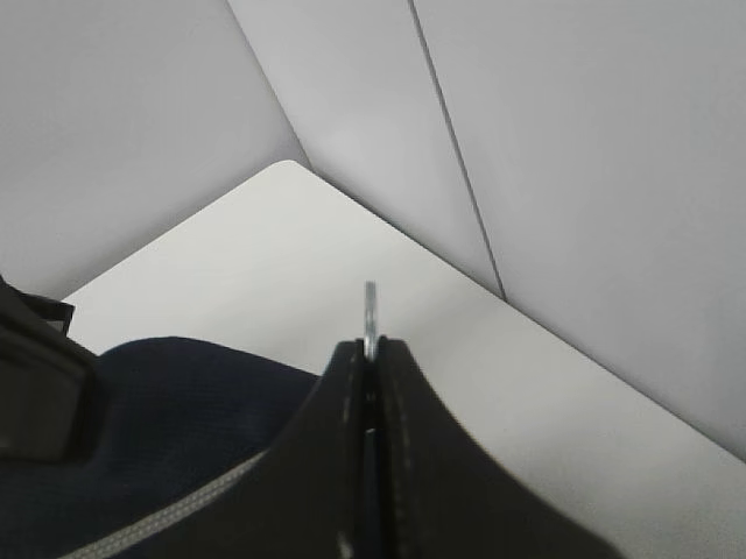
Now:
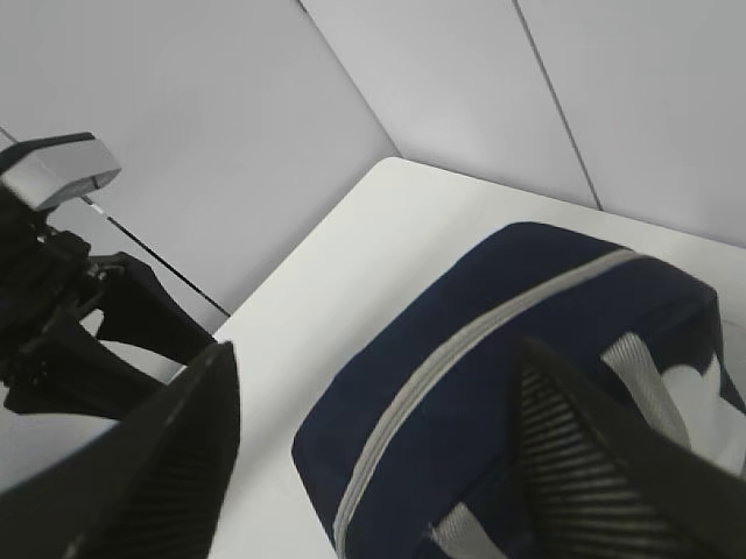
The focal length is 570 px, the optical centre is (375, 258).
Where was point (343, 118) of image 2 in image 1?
[239, 98]
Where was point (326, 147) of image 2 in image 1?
[211, 130]
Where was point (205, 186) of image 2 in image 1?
[21, 144]
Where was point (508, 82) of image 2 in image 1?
[395, 78]
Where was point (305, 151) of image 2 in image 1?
[179, 130]
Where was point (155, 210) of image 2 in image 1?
out of view
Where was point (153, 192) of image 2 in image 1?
out of view
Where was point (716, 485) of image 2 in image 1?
on the gripper
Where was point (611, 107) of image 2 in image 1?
[519, 145]
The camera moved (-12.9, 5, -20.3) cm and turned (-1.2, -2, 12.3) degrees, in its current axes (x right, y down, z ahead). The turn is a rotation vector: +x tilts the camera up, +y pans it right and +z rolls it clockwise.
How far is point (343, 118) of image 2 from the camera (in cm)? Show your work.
Match in image 1: (239, 98)
Lens distortion: small
Without the rotation = (239, 98) rotated by (1.2, 2, -12.3) degrees = (227, 117)
Parallax in x = 227 - 343 = -116 px
Pixels from centre = 227 - 375 = -148 px
Depth = (focal length · move right - pixels from centre · move ahead) / parallax = (570 · (-12.9) - (-148) · (-20.3)) / (-116) = (-7353 - 3004.4) / (-116) = -10357.4 / (-116) = 89.3 cm
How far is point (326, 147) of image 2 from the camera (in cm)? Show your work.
Match in image 1: (211, 130)
Lens distortion: small
Without the rotation = (211, 130) rotated by (1.2, 2, -12.3) degrees = (207, 154)
Parallax in x = 207 - 326 = -119 px
Pixels from centre = 207 - 375 = -168 px
Depth = (focal length · move right - pixels from centre · move ahead) / parallax = (570 · (-12.9) - (-168) · (-20.3)) / (-119) = (-7353 - 3410.4) / (-119) = -10763.4 / (-119) = 90.4 cm
